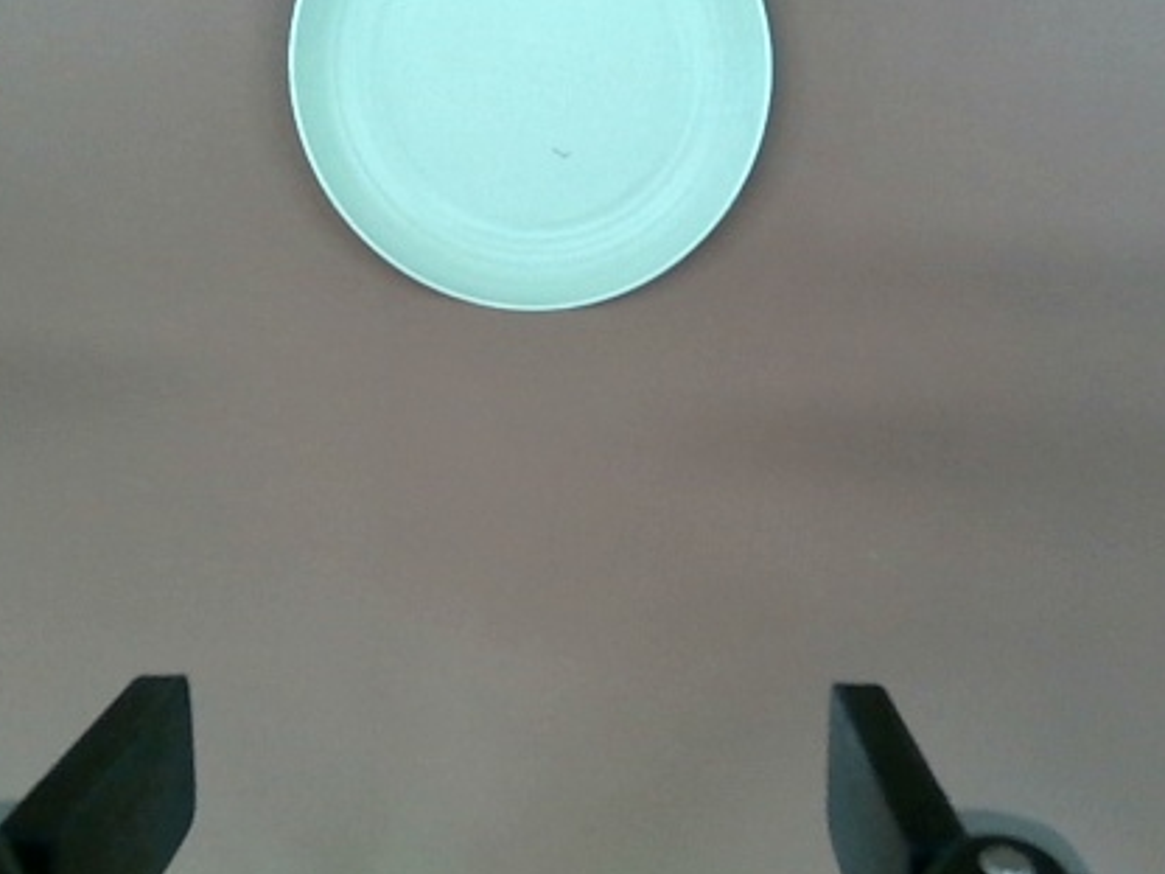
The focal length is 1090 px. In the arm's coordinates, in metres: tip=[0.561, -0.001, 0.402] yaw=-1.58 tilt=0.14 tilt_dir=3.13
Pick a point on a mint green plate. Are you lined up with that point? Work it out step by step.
Mint green plate: pixel (530, 65)
Going straight down, the gripper lands at: (562, 232)
Offset right in the image: about -0.014 m
Offset up in the image: about 0.081 m
Image right, in the arm's axes = (cos(yaw), sin(yaw)) = (cos(-1.58), sin(-1.58)) = (-0.009, -1.000)
Image up, in the arm's axes = (-sin(yaw), cos(yaw)) = (1.000, -0.009)
Move = offset right * image right + offset up * image up = -0.014 * (-0.009, -1.000) + 0.081 * (1.000, -0.009) = (0.081, 0.013) m
New position = tip + move = (0.561, -0.001) + (0.081, 0.013) = (0.642, 0.012) m
Distance to move = sqrt(0.081^2 + 0.013^2) = 0.082 m
Lined up (within 0.02 m)? 0.082 >= 0.02, so no
